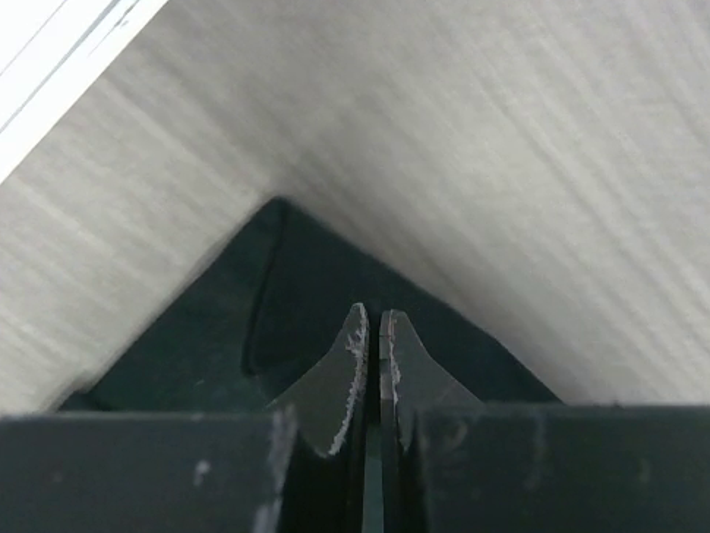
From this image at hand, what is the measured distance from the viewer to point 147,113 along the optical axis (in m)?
0.199

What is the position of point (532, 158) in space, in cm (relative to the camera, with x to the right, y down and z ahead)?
(6.9, -4.2, 21.8)

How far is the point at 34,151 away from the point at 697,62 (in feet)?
0.803

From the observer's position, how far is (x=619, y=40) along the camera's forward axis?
205 mm

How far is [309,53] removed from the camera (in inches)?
7.75

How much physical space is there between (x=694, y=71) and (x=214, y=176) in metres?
0.187

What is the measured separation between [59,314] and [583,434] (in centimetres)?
22.6

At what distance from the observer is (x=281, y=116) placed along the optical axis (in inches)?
8.00

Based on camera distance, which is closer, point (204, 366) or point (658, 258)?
point (204, 366)

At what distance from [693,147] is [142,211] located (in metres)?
0.216

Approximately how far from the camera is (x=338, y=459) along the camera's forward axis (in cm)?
4.2

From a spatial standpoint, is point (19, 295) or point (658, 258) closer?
point (19, 295)

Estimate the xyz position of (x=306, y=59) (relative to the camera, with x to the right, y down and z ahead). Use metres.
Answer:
(-0.016, -0.071, 0.197)

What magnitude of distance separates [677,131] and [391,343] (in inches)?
6.87

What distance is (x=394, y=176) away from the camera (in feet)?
0.705

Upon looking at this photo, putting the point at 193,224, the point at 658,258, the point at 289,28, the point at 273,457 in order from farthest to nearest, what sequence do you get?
the point at 658,258, the point at 193,224, the point at 289,28, the point at 273,457

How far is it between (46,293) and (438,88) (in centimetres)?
16.2

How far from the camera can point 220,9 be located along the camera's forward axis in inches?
7.44

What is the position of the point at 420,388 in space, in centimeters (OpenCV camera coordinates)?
(1.1, 1.9, 9.2)

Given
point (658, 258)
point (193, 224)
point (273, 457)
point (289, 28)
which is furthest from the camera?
point (658, 258)

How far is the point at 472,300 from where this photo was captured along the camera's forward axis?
23.7 cm

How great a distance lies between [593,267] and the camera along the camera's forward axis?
0.238 meters

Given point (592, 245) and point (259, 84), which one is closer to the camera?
point (259, 84)
